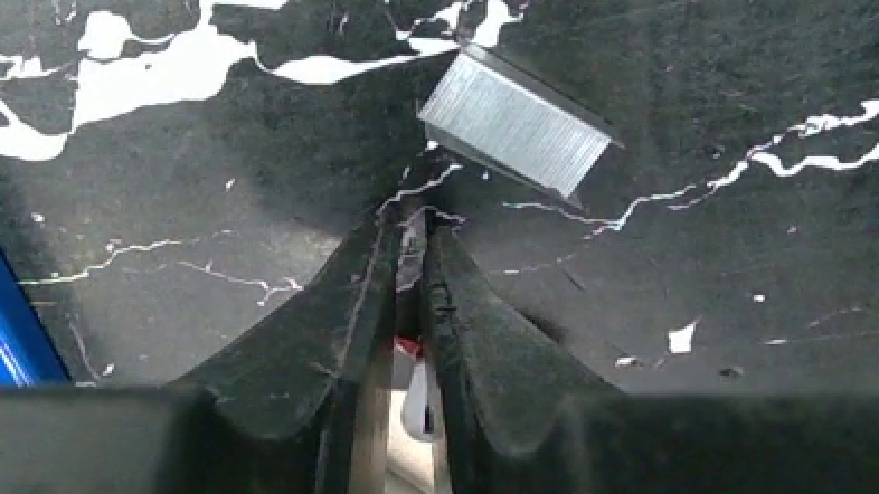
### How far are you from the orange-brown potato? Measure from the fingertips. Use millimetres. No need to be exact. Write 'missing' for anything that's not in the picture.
missing

### Find the staple strip. Give the pixel, then the depth in millimetres. Write 'missing' for anything that's not in the picture.
515,126, 139 millimetres

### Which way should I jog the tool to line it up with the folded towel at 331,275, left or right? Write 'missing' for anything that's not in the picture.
missing

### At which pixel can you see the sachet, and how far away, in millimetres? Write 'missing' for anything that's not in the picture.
missing

